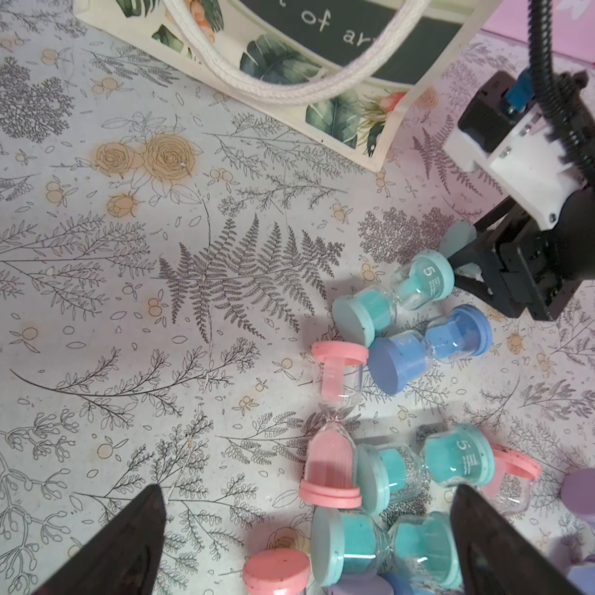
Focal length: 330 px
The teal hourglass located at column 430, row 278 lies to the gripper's right.
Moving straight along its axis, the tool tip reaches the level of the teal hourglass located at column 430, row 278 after 18.3 cm.
